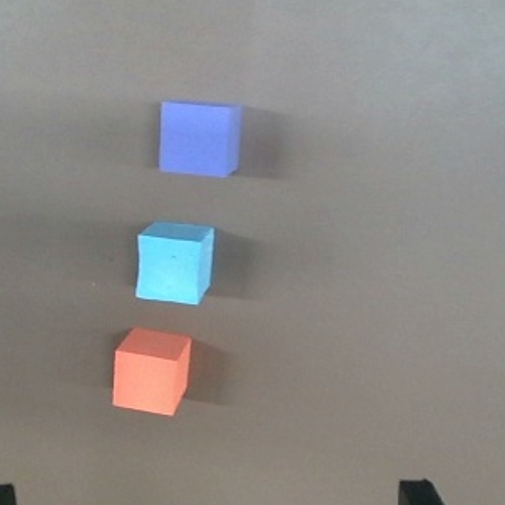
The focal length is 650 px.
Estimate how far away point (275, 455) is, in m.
0.699
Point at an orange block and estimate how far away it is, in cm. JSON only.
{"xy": [153, 358], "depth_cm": 62.3}
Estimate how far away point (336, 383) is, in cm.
66.4
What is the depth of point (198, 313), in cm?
66.9
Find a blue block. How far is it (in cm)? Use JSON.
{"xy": [201, 132], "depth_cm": 55.5}
